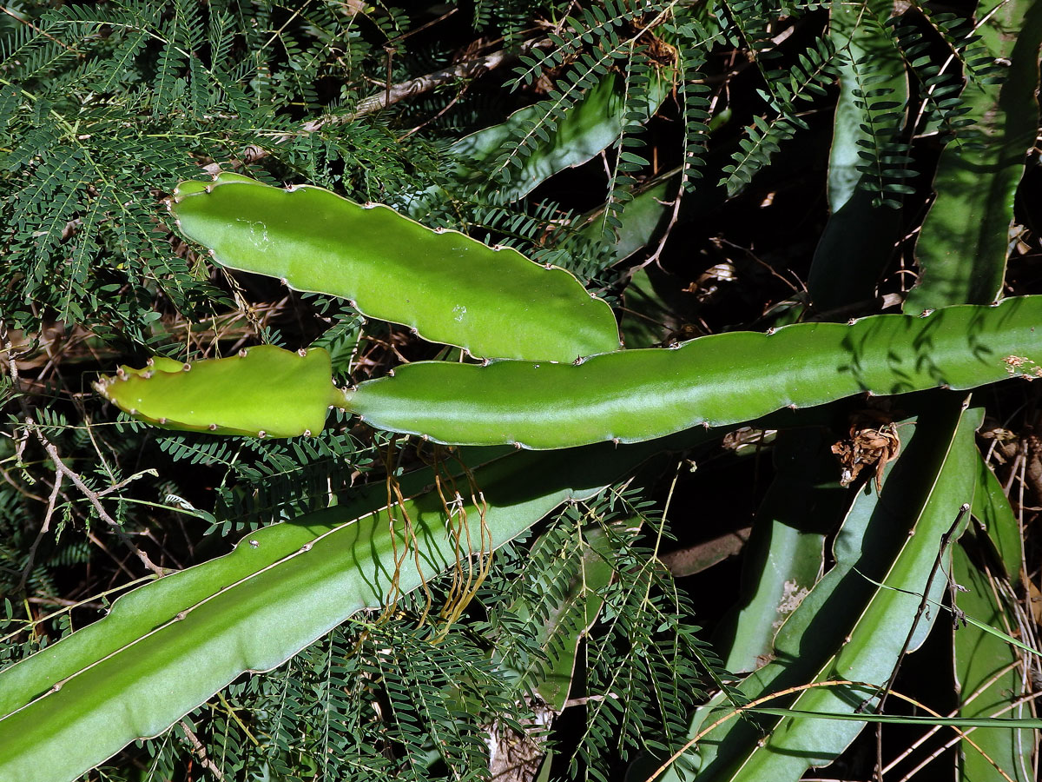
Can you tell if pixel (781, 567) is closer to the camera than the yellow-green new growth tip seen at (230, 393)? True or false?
false
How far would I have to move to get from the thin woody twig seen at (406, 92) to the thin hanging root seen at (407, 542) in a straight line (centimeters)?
approx. 32.2 cm
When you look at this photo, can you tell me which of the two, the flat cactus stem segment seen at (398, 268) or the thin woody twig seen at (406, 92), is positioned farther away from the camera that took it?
the thin woody twig
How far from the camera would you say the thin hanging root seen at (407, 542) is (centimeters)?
approx. 55.4 cm
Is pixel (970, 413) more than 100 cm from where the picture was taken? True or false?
false
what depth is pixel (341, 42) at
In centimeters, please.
approx. 68.9 cm
